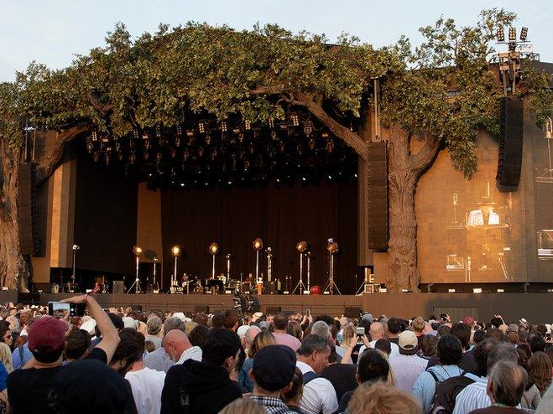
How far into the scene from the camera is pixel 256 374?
351 cm

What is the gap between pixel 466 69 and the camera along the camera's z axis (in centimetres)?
2270

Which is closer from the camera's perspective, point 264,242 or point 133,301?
point 133,301

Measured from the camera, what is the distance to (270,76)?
950 inches

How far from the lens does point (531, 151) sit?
2282cm

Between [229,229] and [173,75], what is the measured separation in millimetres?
12610

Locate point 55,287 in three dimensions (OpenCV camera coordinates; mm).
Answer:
(-8393, 3079, 27671)

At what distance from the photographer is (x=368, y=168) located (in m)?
23.7

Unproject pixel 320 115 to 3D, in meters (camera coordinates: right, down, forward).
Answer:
(1.42, -3.00, 24.07)

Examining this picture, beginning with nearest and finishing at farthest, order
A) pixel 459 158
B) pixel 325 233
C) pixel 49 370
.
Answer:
pixel 49 370, pixel 459 158, pixel 325 233

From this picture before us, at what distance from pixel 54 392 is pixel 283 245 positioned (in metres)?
31.9

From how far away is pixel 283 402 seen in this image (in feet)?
12.2

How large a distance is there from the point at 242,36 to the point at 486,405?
2104 cm

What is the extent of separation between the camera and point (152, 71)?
24.6 metres

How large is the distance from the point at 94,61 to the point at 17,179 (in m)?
5.70

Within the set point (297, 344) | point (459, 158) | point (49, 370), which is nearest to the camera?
point (49, 370)

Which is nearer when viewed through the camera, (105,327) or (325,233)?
(105,327)

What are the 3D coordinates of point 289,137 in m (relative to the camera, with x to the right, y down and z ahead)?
(0.49, -2.59, 27.23)

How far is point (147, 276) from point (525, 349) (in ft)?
97.4

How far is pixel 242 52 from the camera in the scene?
23.7 metres

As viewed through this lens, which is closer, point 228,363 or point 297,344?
point 228,363

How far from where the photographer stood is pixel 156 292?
29.1 meters

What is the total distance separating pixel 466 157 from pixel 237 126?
8.18m
